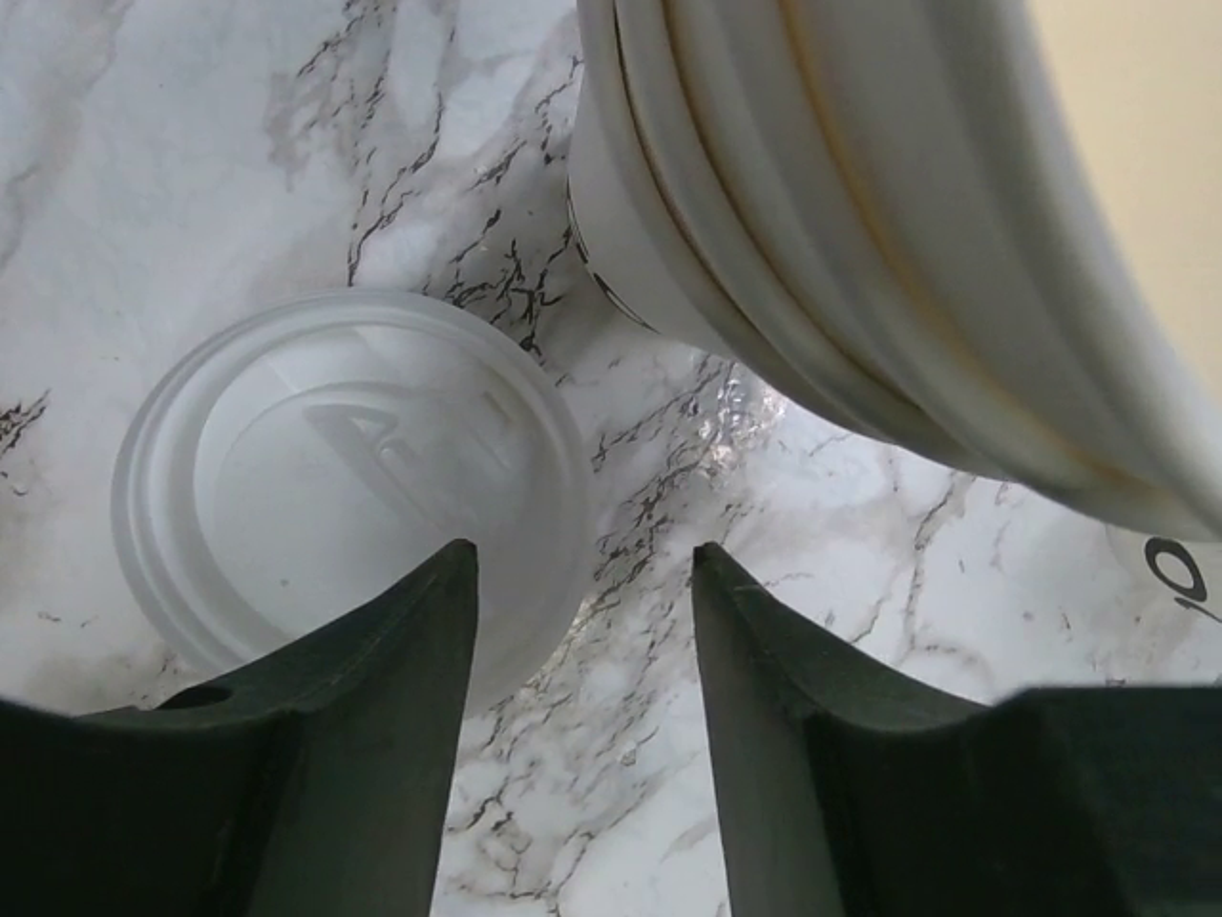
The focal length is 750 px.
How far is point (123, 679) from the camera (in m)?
0.173
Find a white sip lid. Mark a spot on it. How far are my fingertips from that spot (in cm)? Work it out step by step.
Where the fingertips would meet: at (584, 562), depth ≈ 14.9 cm
White sip lid: at (350, 430), depth ≈ 15.3 cm
Ahead = object depth − fingertip depth = 15.3 − 14.9 = 0.4 cm
Right of the fingertips ≈ -4.8 cm
Down from the fingertips ≈ -2.6 cm
Distance = √(ahead² + right² + down²) = √(0.4² + (-4.8)² + (-2.6)²) = 5.5 cm
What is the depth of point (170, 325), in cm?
16.4
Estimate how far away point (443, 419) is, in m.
0.155
